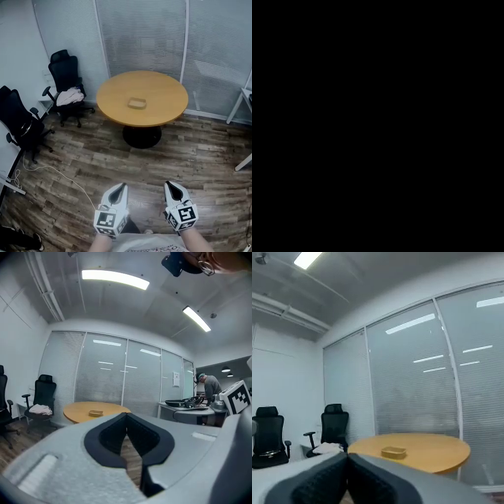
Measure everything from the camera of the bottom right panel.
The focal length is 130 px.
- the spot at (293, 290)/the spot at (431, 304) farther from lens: The spot at (293, 290)
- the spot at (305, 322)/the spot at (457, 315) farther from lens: The spot at (305, 322)
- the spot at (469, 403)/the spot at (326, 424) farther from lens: The spot at (326, 424)
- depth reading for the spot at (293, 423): 1.93 m
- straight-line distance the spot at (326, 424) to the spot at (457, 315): 2.49 m
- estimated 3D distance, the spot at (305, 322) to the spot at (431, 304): 2.20 m
